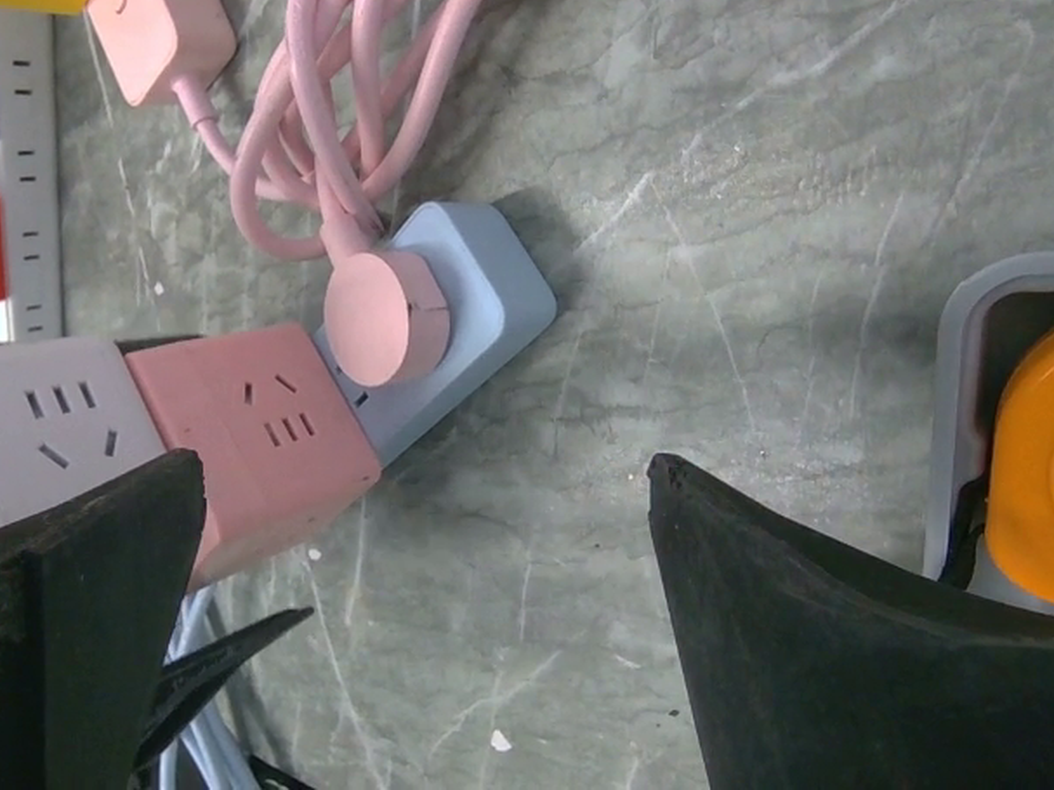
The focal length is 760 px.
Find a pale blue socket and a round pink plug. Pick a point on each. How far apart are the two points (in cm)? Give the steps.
Pale blue socket: pixel (485, 278), depth: about 19.4 cm
Round pink plug: pixel (384, 316), depth: about 19.6 cm
Offset across the image: about 2.8 cm
Depth offset = 19.6 - 19.4 = 0.2 cm
Distance = sqrt(offset across the image^2 + depth offset^2) = sqrt(2.8^2 + 0.2^2) = 2.8 cm
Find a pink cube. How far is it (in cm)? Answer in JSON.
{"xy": [261, 433], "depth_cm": 21.0}
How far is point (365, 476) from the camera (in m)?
0.224
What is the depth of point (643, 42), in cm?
18.3
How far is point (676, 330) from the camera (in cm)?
19.6
